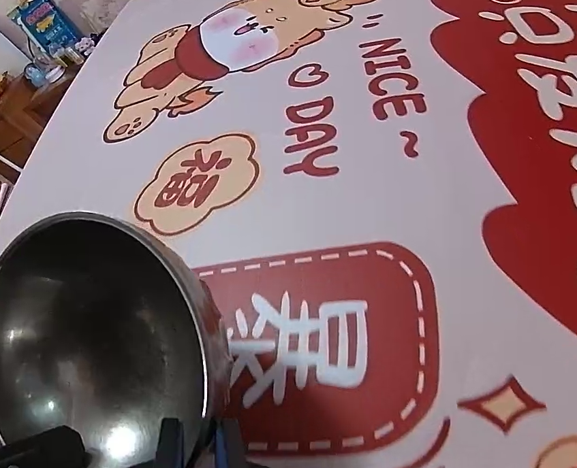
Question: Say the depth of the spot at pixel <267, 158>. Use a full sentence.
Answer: Seen from the camera, the spot at pixel <267, 158> lies at a depth of 0.252 metres.

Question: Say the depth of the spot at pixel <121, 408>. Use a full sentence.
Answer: Seen from the camera, the spot at pixel <121, 408> lies at a depth of 0.142 metres.

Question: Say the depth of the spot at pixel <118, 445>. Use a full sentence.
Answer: Seen from the camera, the spot at pixel <118, 445> lies at a depth of 0.135 metres.

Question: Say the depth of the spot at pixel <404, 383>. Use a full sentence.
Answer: Seen from the camera, the spot at pixel <404, 383> lies at a depth of 0.152 metres.

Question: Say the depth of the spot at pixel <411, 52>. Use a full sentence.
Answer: Seen from the camera, the spot at pixel <411, 52> lies at a depth of 0.266 metres.

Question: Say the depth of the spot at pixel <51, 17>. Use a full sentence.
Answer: Seen from the camera, the spot at pixel <51, 17> lies at a depth of 1.728 metres.

